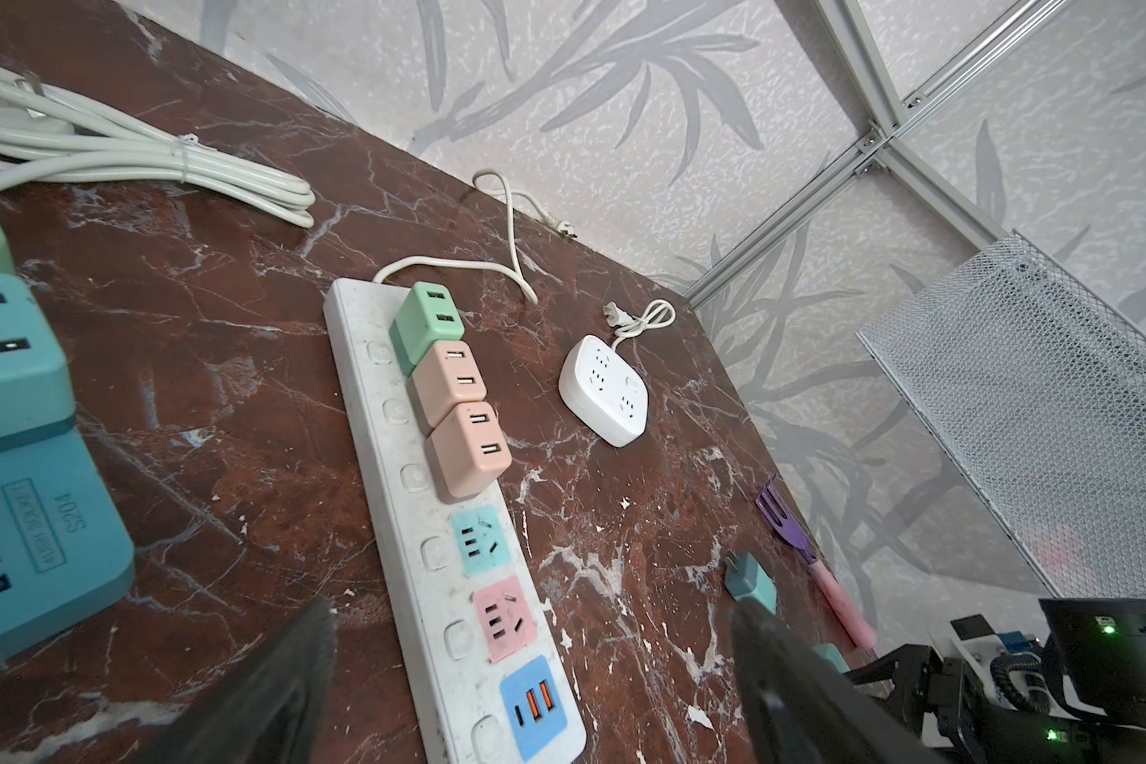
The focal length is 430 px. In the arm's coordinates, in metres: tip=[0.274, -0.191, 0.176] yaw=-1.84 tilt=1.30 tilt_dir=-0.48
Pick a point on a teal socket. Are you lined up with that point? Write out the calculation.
Teal socket: pixel (482, 538)
Going straight down, the gripper lands at: (302, 727)
Offset right in the picture: about 0.067 m
Offset up in the picture: about 0.086 m
Picture right, in the arm's axes = (cos(yaw), sin(yaw)) = (cos(-1.84), sin(-1.84)) = (-0.266, -0.964)
Picture up, in the arm's axes = (-sin(yaw), cos(yaw)) = (0.964, -0.266)
Move = offset right * picture right + offset up * picture up = 0.067 * (-0.266, -0.964) + 0.086 * (0.964, -0.266) = (0.065, -0.087) m
New position = tip + move = (0.274, -0.191) + (0.065, -0.087) = (0.339, -0.278) m
Length of the move = sqrt(0.065^2 + (-0.087)^2) = 0.109 m
Lined up (within 0.02 m)? 0.109 >= 0.02, so no
